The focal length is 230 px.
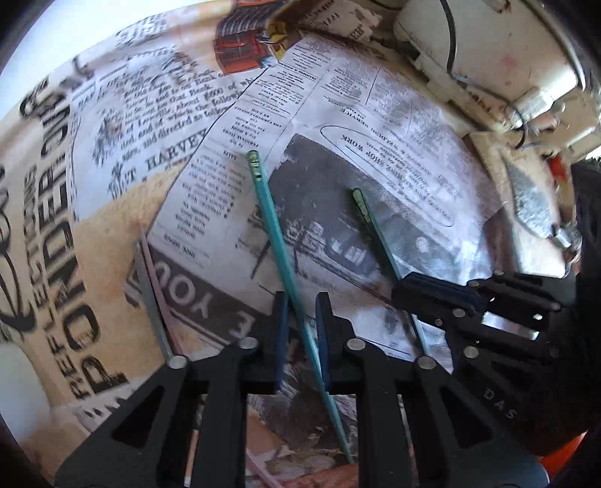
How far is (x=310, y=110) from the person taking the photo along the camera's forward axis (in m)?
0.159

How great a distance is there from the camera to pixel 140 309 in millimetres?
108

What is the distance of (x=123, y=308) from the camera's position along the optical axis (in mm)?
105

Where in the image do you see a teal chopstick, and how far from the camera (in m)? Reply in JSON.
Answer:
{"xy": [271, 225], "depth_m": 0.129}

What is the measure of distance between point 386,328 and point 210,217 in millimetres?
132

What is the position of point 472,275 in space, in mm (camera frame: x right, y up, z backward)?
(157, -31, -167)

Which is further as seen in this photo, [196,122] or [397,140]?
[397,140]

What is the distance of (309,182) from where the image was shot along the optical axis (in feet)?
0.472

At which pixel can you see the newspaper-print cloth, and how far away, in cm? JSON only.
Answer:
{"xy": [376, 113], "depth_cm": 17.4}

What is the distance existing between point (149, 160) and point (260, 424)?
187 millimetres

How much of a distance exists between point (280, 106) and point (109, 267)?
0.164 meters

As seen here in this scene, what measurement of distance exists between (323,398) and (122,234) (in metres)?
0.163

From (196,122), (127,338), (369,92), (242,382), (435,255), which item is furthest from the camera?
(369,92)

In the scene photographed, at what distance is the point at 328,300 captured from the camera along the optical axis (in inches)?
4.40

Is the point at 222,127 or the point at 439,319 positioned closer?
the point at 439,319

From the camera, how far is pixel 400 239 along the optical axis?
15.3 centimetres

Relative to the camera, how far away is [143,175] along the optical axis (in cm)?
12.2

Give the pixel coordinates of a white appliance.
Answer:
(488, 49)

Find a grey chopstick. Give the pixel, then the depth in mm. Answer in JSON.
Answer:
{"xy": [148, 285], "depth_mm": 110}

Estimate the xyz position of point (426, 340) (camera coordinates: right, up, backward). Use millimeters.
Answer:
(95, -74, -144)

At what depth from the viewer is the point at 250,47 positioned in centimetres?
16.4
